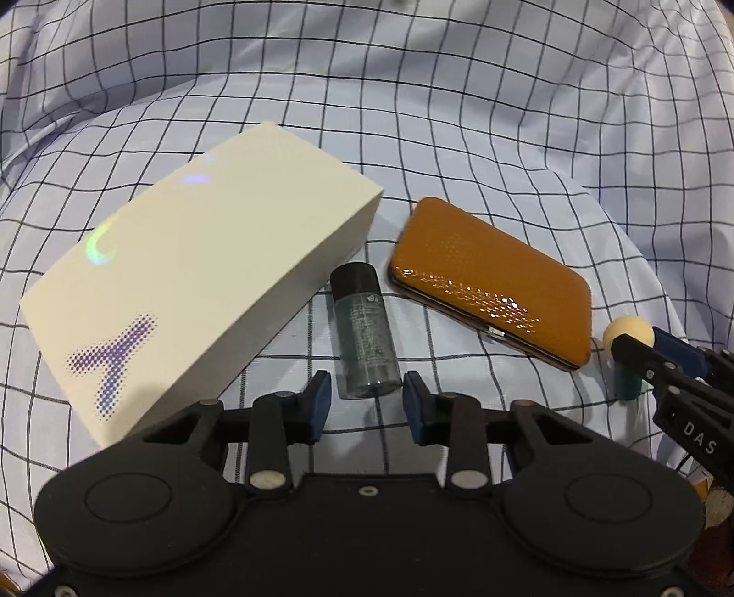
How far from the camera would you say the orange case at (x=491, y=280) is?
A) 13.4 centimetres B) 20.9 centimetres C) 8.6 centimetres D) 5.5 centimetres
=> B) 20.9 centimetres
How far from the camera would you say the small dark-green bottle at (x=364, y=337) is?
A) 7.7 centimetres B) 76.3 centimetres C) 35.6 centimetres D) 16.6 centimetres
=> D) 16.6 centimetres
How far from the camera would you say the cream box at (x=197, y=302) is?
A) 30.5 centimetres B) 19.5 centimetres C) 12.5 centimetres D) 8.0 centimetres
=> C) 12.5 centimetres
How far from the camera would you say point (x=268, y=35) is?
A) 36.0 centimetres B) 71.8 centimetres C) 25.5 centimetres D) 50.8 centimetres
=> C) 25.5 centimetres
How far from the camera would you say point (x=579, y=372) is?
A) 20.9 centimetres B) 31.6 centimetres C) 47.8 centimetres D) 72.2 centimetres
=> A) 20.9 centimetres
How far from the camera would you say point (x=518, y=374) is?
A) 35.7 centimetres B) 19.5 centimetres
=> B) 19.5 centimetres
